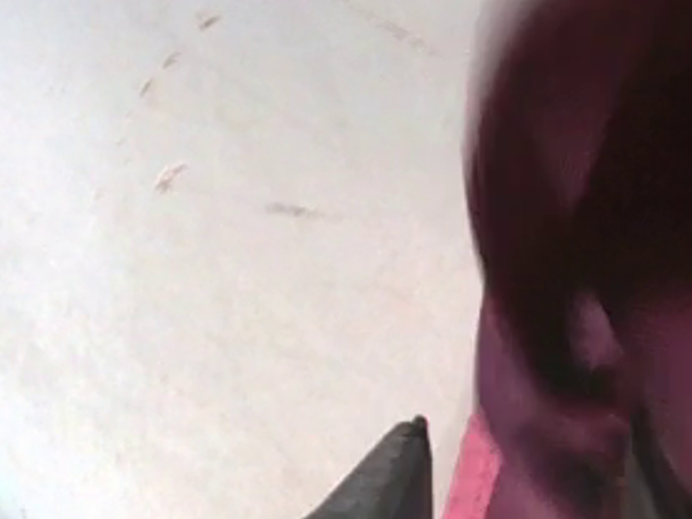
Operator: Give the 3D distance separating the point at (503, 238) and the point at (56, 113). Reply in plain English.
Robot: The direct distance between the point at (503, 238) and the point at (56, 113) works out to 111 millimetres.
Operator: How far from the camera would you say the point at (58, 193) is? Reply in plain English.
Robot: Measured from the camera, the point at (58, 193) is 255 millimetres away.
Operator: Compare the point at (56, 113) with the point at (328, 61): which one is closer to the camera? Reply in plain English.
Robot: Between the point at (56, 113) and the point at (328, 61), the one more in the foreground is the point at (328, 61).
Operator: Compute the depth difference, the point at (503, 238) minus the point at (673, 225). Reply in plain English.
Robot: The distance from the camera to the point at (503, 238) exceeds that to the point at (673, 225) by 24 millimetres.
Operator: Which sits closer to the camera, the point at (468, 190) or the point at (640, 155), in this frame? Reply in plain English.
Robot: The point at (468, 190) and the point at (640, 155) differ in depth, and the closer of them is the point at (640, 155).
